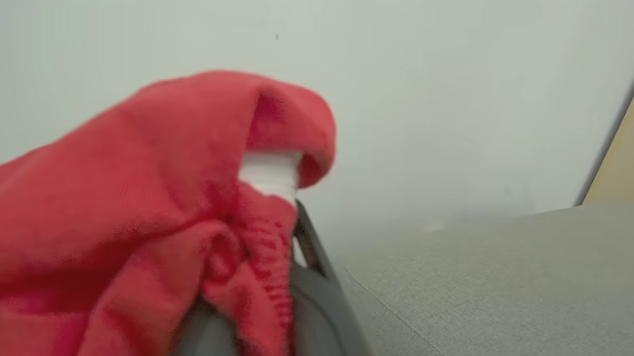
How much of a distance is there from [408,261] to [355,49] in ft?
1.236

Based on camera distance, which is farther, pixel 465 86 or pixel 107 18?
pixel 465 86

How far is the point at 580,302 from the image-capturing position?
0.641 meters

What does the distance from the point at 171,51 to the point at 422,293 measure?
478 mm

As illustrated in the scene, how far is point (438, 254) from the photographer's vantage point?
710 mm

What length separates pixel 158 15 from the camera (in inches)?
22.36

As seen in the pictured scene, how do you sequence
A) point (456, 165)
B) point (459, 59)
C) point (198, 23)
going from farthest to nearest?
point (456, 165) → point (459, 59) → point (198, 23)

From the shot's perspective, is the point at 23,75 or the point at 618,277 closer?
the point at 23,75

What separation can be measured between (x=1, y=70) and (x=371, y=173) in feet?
2.270

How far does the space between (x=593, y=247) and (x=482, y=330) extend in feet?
1.238

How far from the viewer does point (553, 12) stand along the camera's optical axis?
42.51 inches

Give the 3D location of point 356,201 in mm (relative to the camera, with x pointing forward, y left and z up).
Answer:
(961, -83, -50)

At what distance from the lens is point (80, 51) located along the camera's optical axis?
0.524m

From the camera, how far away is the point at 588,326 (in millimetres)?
592

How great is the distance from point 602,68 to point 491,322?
1.077 m

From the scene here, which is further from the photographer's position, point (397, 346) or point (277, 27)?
point (277, 27)

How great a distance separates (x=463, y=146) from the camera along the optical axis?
110.2 cm

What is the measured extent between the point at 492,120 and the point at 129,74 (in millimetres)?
869

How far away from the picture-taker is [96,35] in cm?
52.9

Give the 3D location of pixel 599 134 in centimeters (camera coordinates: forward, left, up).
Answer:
(148.9, -87.8, 13.7)

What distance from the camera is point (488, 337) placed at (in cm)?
55.0

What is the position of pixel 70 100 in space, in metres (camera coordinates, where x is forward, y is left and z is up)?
(0.538, 0.321, 0.103)

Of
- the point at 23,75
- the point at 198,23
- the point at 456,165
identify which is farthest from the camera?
the point at 456,165
